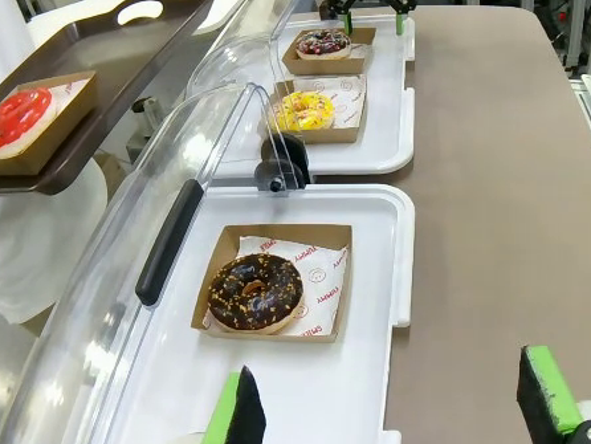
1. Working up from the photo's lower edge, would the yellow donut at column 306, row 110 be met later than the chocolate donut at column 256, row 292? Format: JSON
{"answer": "yes"}
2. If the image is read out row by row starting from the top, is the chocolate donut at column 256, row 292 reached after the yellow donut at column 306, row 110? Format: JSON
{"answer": "yes"}
